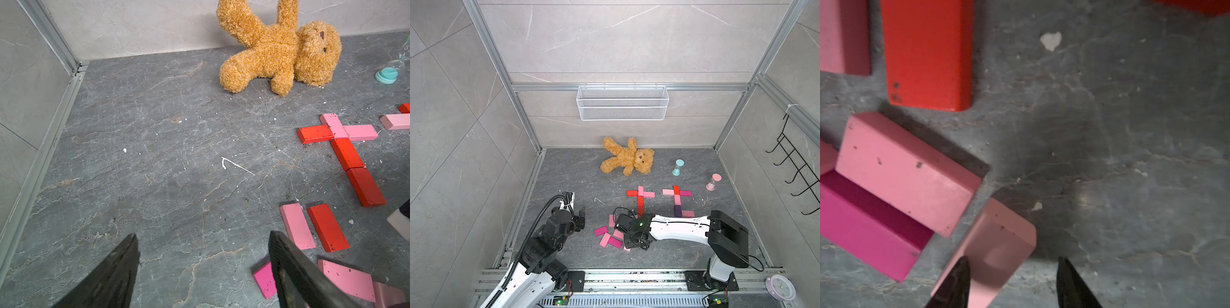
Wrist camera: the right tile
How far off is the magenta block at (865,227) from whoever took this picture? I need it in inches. 3.8 in
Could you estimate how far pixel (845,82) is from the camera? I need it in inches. 3.6 in
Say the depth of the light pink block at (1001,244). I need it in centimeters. 9.5 cm
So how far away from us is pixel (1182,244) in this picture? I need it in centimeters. 11.0 cm
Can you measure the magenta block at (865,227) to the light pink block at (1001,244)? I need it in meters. 0.072 m
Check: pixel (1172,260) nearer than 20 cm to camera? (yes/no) yes
